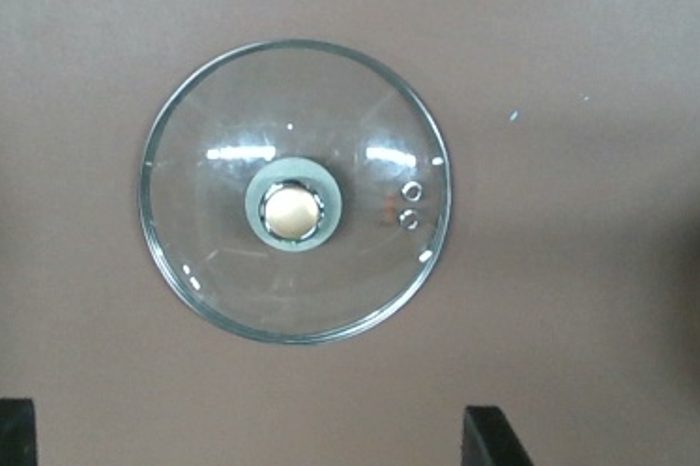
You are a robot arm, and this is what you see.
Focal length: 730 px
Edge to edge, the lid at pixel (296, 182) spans 24.0 centimetres.
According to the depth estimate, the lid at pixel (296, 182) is 51.0 centimetres from the camera.
